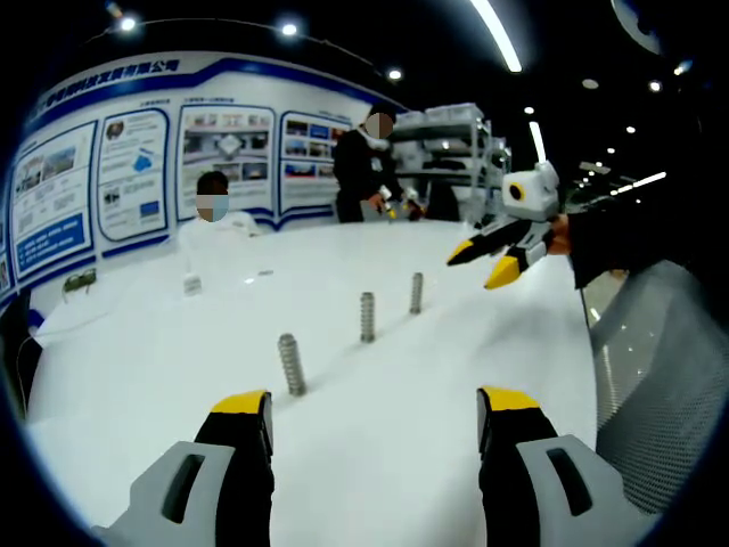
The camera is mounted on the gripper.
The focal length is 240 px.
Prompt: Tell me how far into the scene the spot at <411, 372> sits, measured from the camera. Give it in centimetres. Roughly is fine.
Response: 22 centimetres

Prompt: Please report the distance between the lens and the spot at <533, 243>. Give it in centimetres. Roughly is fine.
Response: 24 centimetres

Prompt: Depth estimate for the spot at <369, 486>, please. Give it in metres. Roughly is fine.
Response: 0.11 metres

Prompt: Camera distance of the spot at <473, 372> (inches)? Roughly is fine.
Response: 8 inches

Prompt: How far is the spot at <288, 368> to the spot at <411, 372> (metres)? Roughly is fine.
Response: 0.12 metres

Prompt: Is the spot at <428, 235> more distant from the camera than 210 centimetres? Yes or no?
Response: No

